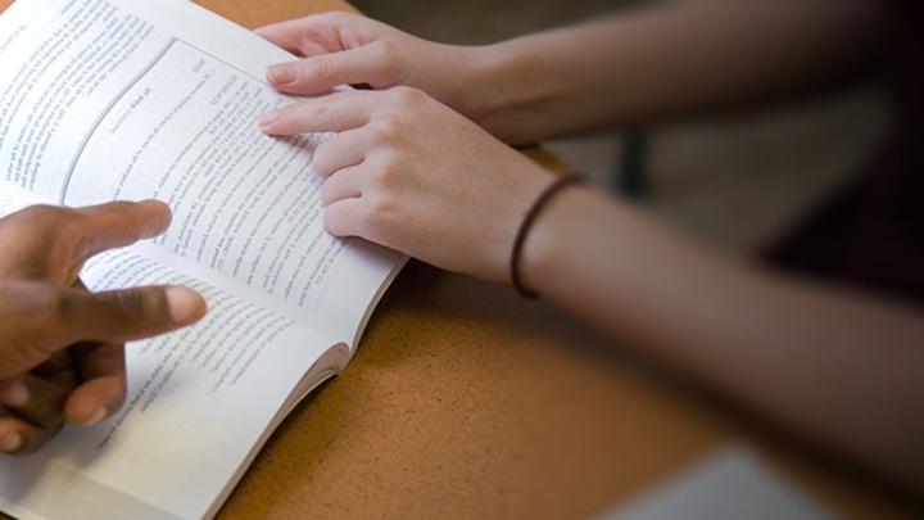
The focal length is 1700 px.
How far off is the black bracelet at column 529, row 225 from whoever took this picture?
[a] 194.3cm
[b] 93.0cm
[b] 93.0cm
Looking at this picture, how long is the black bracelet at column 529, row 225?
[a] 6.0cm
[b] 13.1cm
[a] 6.0cm
